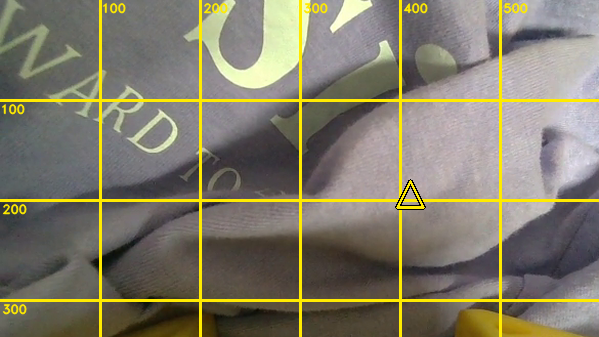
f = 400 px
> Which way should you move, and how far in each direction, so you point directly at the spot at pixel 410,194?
The alignment correction needed for the spot at pixel 410,194 in the gripper's own frame is 1.3 cm to the right and 3.6 cm up.
